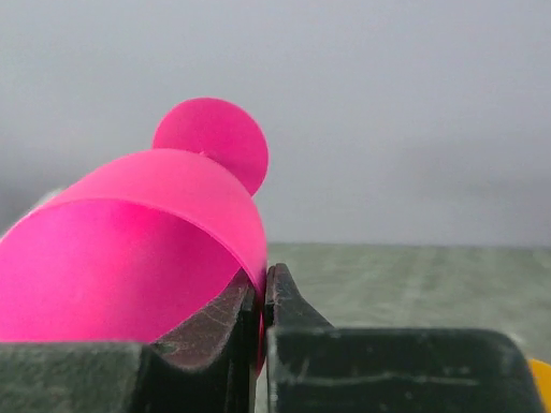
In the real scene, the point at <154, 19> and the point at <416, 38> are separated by 262 mm, point to point.
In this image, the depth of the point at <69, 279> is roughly 159 mm.
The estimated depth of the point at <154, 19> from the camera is 440 mm.
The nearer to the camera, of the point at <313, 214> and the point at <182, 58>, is the point at <182, 58>.
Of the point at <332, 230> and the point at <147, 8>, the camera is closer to the point at <147, 8>.
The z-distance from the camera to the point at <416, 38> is 383 mm.
